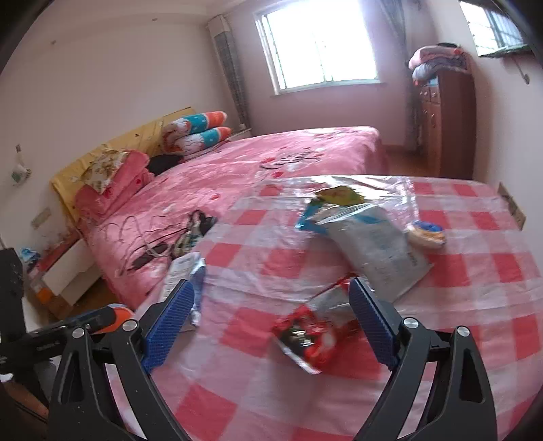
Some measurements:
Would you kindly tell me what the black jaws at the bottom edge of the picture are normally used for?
They are normally used for gripping and picking up objects.
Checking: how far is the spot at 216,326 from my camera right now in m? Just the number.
0.22
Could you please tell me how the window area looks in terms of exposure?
The window is very bright and looks overexposed.
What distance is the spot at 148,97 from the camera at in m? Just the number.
1.75
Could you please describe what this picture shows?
A black gripper faces a patterned cloth surface with several wrappers scattered on it, in a room with pale walls and furniture in the background.
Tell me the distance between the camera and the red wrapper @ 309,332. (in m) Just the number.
0.17
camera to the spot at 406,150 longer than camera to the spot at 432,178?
Yes
